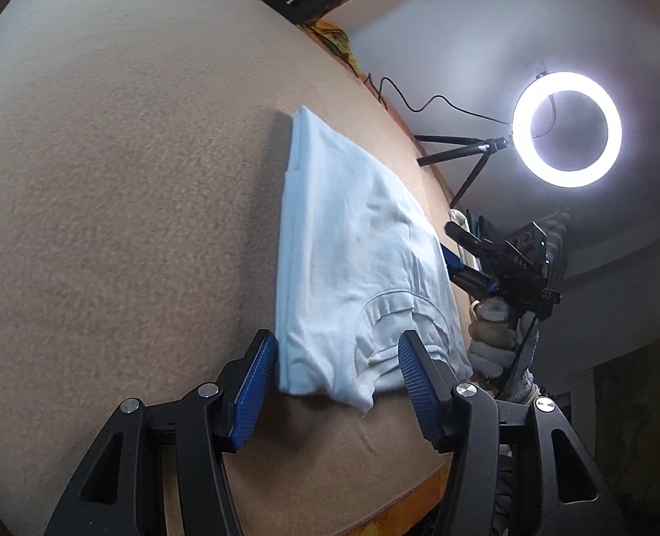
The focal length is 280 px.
**Locate the soft white cotton garment with one point.**
x=356, y=275

